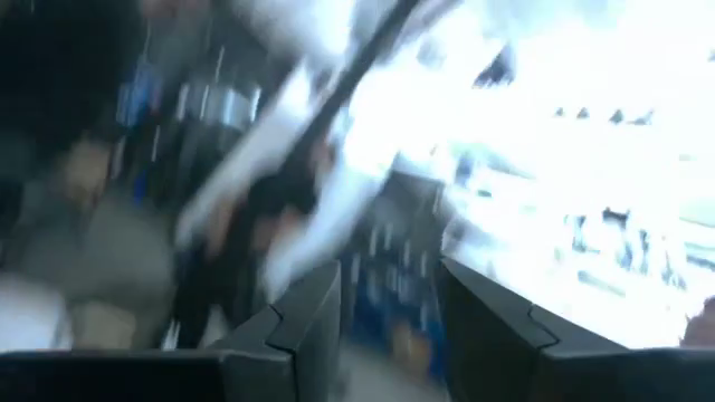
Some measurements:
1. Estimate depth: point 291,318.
About 0.068m.
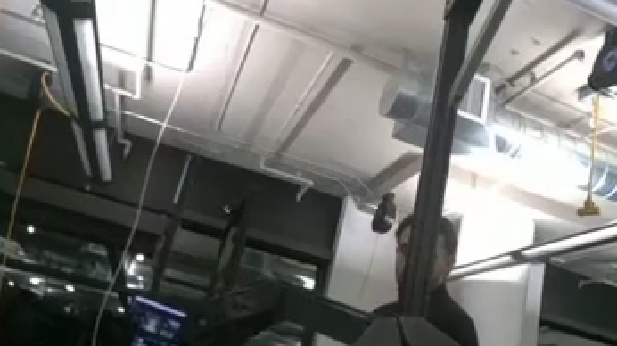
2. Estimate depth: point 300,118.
About 4.036m.
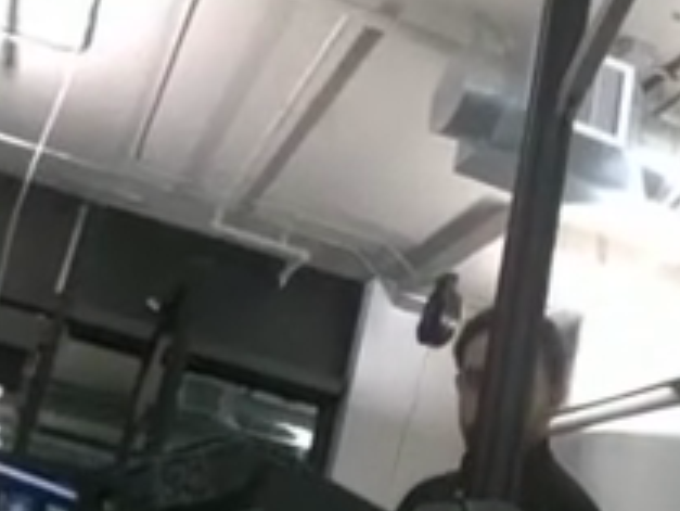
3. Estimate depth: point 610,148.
About 2.982m.
